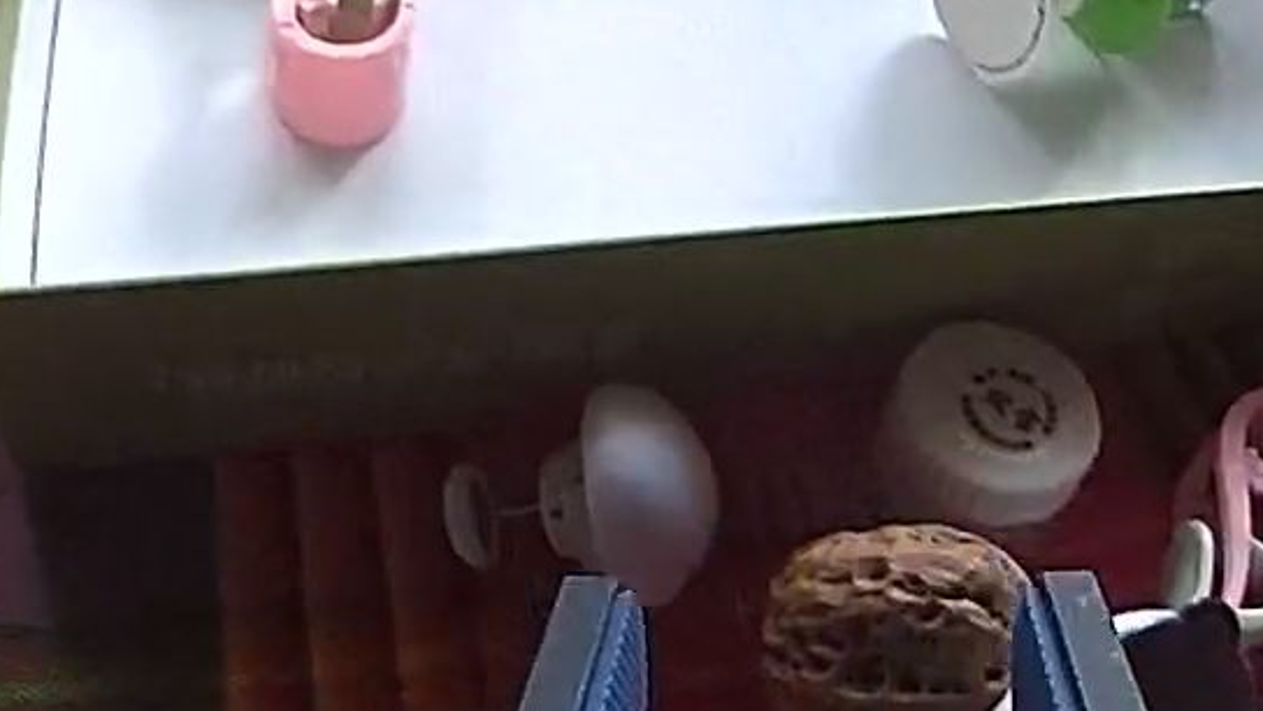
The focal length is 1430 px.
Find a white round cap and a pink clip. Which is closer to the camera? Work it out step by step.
White round cap: at (997, 431), depth ≈ 17.4 cm
Pink clip: at (337, 10), depth ≈ 20.7 cm
Comparison: 17.4 < 20.7
Closer: white round cap
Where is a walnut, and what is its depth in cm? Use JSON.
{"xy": [892, 628], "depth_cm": 14.6}
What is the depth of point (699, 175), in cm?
21.5
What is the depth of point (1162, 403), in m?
0.207
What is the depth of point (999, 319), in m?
0.192
